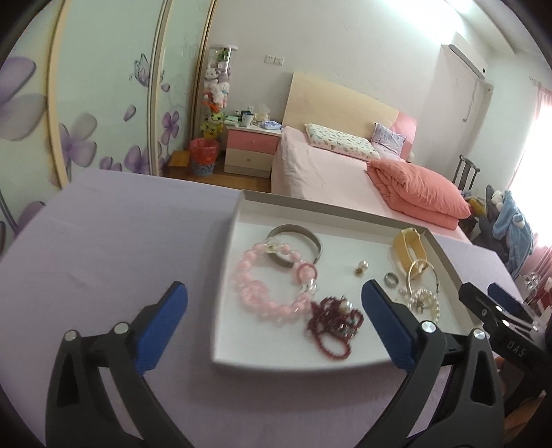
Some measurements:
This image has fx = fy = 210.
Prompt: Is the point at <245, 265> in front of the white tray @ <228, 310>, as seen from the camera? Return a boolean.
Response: false

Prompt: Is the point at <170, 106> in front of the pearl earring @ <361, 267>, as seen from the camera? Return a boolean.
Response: false

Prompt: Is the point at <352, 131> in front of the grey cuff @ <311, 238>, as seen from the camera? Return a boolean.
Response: false

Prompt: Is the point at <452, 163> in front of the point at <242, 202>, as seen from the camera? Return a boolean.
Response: false

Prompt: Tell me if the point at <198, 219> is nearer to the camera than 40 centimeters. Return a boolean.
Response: true

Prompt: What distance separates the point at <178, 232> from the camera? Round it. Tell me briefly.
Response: Roughly 23 centimeters from the viewpoint.

